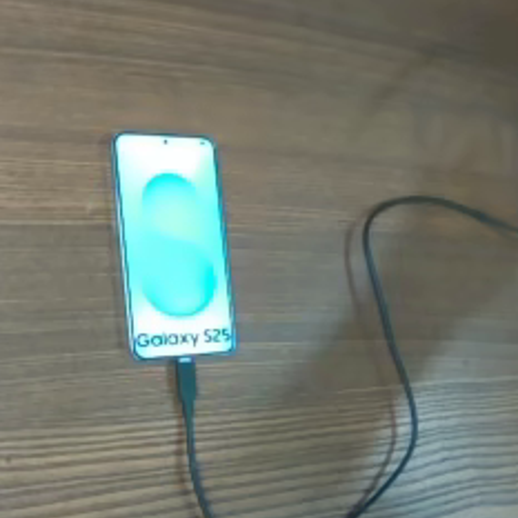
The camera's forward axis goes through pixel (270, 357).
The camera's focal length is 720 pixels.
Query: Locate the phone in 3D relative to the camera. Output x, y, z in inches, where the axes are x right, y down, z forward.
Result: [-2.6, -4.9, 18.4]
